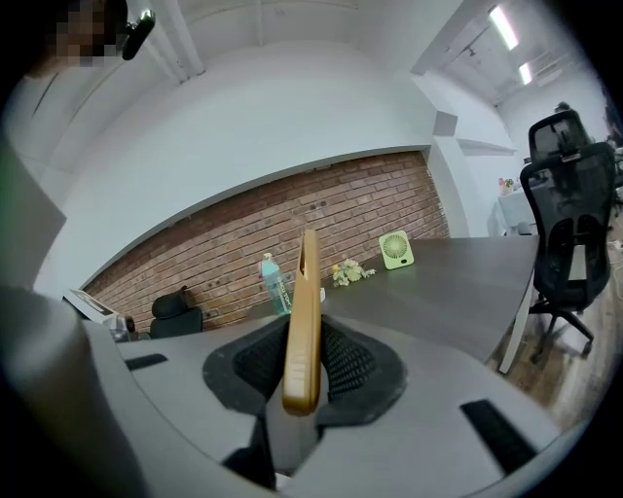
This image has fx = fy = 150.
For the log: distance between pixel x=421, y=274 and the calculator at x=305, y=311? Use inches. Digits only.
22.5
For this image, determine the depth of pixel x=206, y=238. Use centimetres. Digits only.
82.2
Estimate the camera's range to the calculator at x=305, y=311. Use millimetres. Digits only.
93
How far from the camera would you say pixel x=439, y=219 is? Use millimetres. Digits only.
1032
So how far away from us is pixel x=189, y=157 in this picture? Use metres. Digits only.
0.666
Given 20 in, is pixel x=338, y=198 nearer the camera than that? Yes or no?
no
